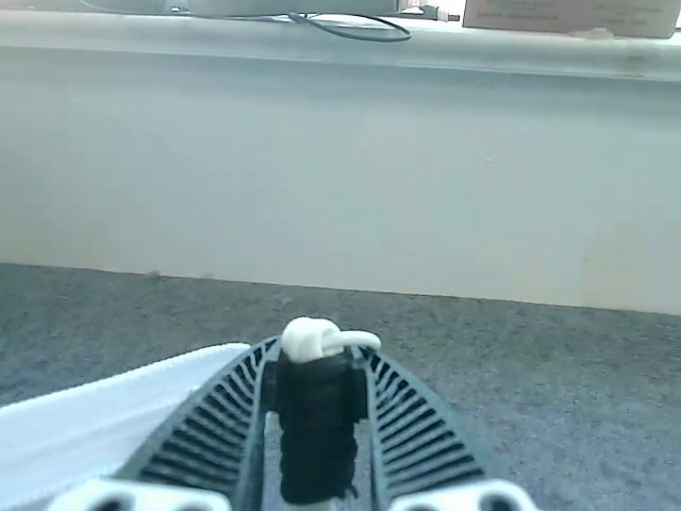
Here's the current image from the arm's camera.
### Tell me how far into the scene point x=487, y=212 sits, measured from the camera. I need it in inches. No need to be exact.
About 19 in.

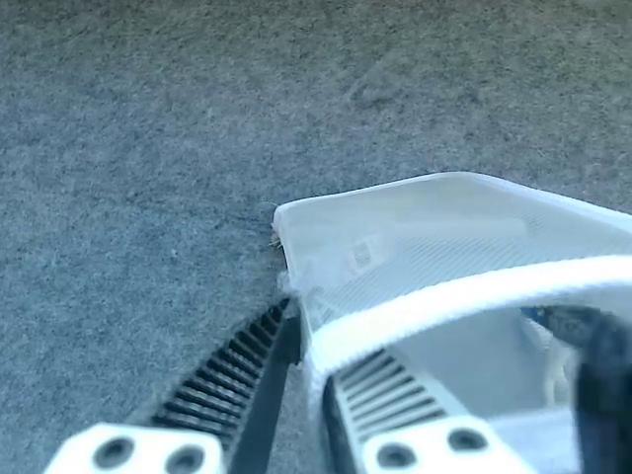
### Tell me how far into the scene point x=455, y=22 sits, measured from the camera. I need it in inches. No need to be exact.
About 13 in.

